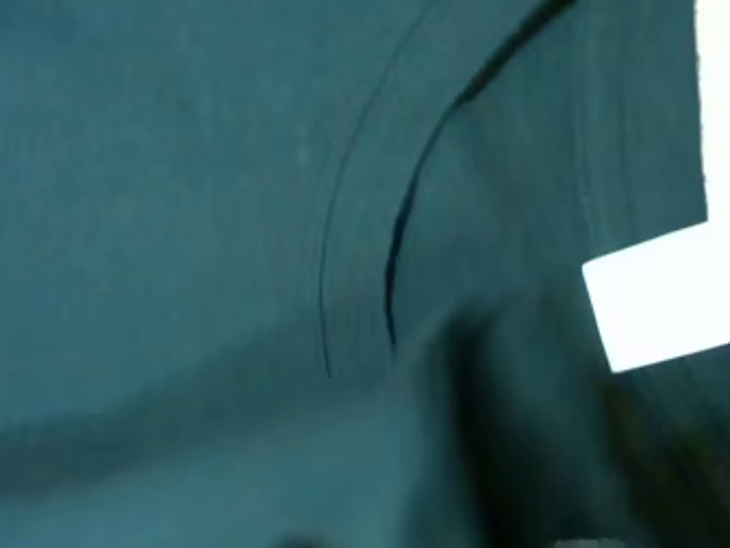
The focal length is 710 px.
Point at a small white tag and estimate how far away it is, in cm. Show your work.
Position in the image: (674, 288)
Endpoints: (656, 237), (691, 354)
Size in the image = sqrt((691 - 656)^2 + (354 - 237)^2) = 122 px
Actual size ≈ 2.9 cm
Depth = focal length * actual size / size in the image = 710 * 2.9 / 122 = 16.9 cm
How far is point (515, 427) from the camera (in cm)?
18.1
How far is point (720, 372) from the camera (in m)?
0.166
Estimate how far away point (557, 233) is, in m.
0.178
